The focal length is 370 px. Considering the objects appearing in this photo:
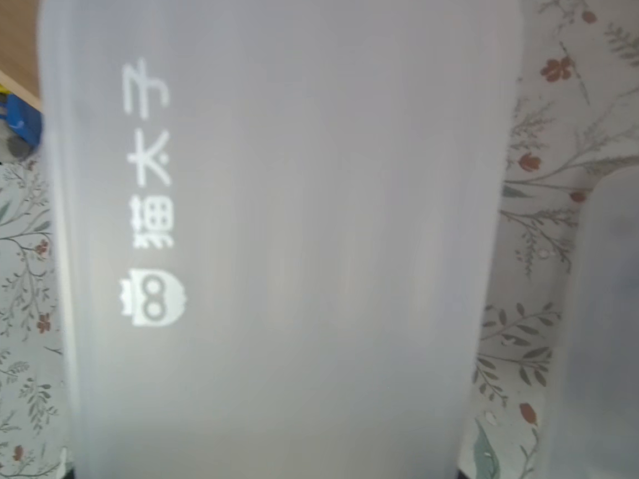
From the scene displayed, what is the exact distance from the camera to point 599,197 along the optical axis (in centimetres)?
23.4

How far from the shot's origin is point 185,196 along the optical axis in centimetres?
6.0

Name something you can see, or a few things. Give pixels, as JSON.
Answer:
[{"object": "frosted clear case", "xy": [282, 284]}]

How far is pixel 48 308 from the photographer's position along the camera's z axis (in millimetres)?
314

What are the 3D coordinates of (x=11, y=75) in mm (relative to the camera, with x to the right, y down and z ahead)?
(-197, -98, 215)

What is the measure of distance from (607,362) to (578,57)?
172 millimetres

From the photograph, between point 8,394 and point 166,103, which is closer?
point 166,103

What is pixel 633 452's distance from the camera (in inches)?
7.67

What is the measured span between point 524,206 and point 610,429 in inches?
4.50

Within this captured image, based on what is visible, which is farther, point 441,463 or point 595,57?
point 595,57

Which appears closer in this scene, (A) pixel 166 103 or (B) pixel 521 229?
(A) pixel 166 103

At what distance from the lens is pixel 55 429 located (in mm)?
272

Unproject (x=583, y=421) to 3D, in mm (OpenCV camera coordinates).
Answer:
(129, 85, 202)

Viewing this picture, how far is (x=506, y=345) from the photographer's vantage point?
220 millimetres

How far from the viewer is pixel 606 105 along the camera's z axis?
250mm

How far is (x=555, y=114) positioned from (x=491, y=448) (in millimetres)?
187

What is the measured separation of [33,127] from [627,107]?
0.511 meters

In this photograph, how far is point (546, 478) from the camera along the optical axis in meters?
0.198
